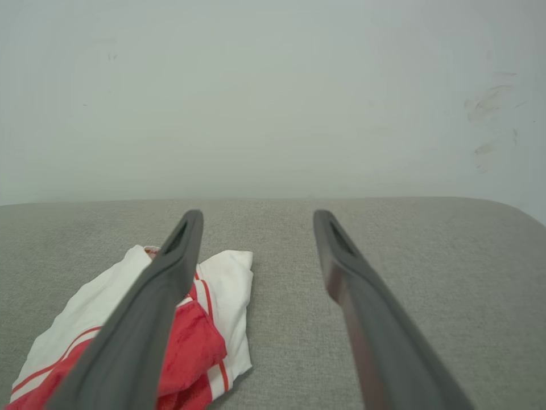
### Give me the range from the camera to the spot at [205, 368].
8 in

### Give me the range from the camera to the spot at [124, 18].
20 in

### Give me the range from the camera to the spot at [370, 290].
3 in

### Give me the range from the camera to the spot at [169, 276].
3 in

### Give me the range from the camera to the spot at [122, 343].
2 in

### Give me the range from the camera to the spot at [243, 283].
11 in

